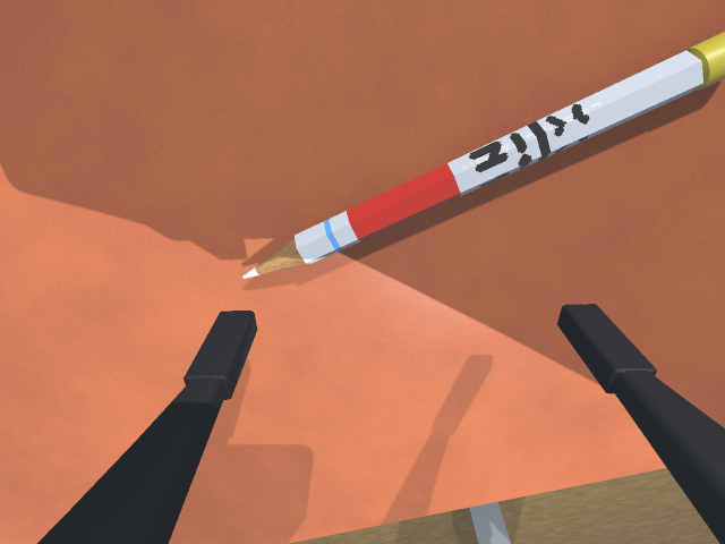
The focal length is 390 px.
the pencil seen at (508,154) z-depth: 101 millimeters
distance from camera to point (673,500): 1563 millimeters
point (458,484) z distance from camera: 176 millimeters
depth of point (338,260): 125 millimeters
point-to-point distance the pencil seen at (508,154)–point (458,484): 148 millimeters
